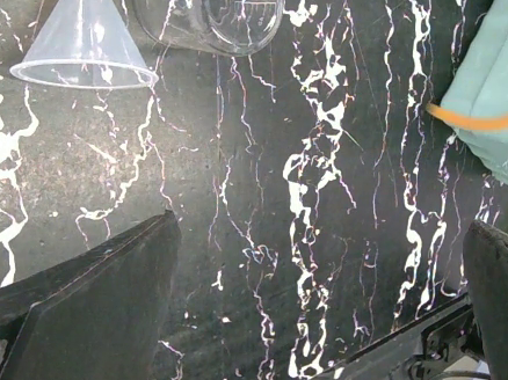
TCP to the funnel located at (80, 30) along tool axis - 106 millimetres
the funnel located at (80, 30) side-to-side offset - left 107 millimetres
